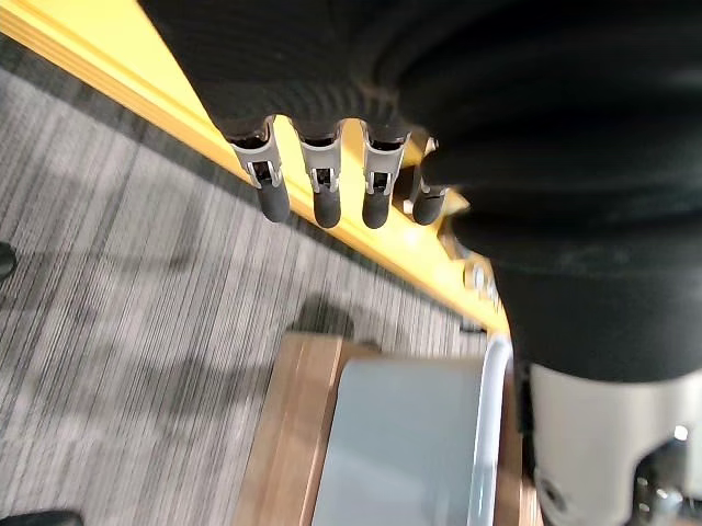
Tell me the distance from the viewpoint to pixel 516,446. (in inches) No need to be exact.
approximately 17 in
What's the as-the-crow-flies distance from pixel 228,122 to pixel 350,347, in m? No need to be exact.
approximately 0.61 m
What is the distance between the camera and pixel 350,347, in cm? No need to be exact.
approximately 67 cm
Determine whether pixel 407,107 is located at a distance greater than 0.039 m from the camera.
yes
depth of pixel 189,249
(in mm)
approximately 586 mm
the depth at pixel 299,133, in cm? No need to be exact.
approximately 10 cm
